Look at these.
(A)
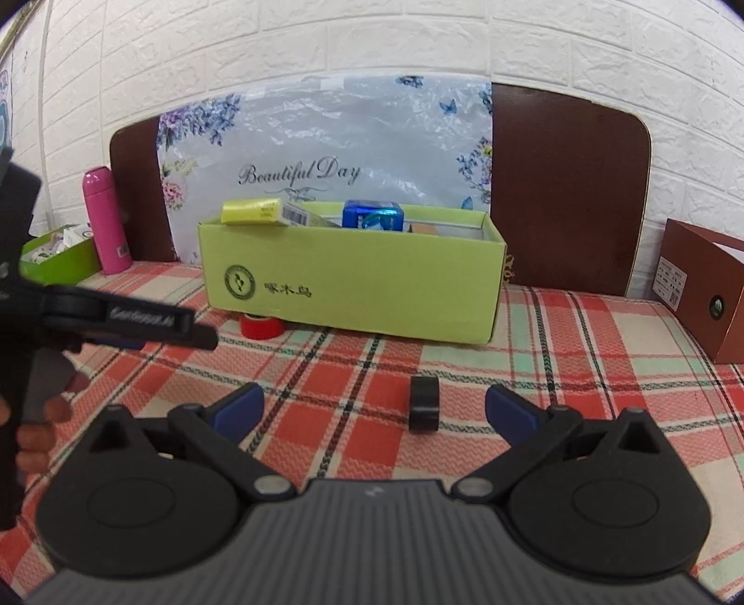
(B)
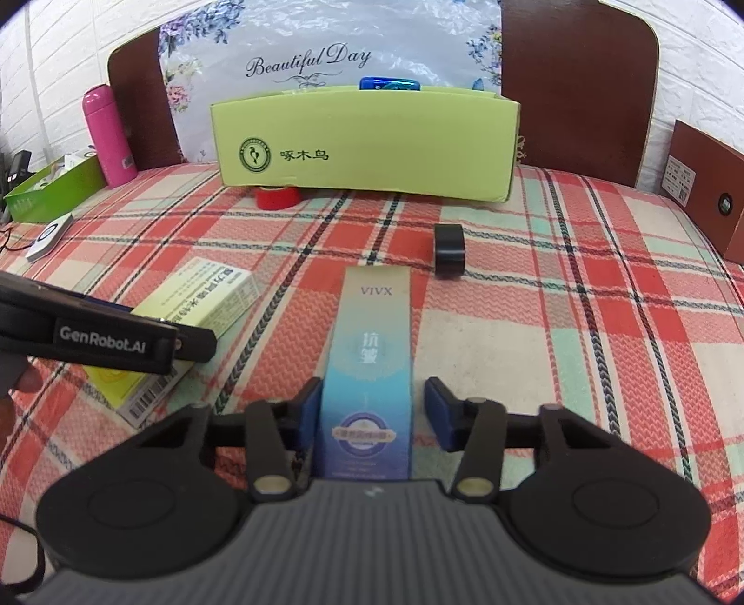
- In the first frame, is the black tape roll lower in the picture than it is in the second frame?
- yes
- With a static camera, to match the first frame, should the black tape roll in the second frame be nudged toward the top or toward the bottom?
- toward the bottom
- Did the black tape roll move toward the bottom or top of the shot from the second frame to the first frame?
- bottom
